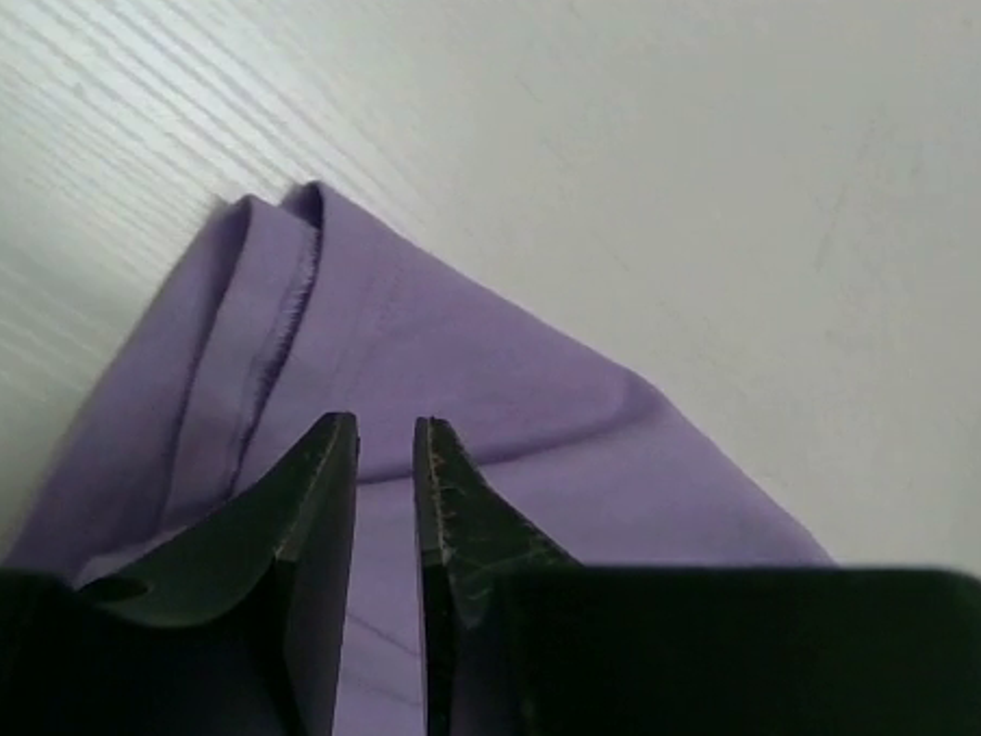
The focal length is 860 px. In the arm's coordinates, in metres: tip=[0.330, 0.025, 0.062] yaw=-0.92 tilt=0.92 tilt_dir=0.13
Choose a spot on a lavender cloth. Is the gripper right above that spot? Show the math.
Lavender cloth: at (296, 311)
Where the gripper would land: (280, 396)
Gap right in the picture: about 0.003 m
Gap up in the picture: about 0.018 m
Picture right, in the arm's axes = (cos(yaw), sin(yaw)) = (cos(-0.92), sin(-0.92)) = (0.606, -0.796)
Picture up, in the arm's axes = (-sin(yaw), cos(yaw)) = (0.796, 0.606)
Move = gap right * picture right + gap up * picture up = 0.003 * (0.606, -0.796) + 0.018 * (0.796, 0.606) = (0.016, 0.009) m
Goal = tip + move = (0.330, 0.025) + (0.016, 0.009) = (0.346, 0.034) m
Distance to move = sqrt(0.016^2 + 0.009^2) = 0.018 m
Lined up (within 0.02 m)? 0.018 < 0.02, so yes
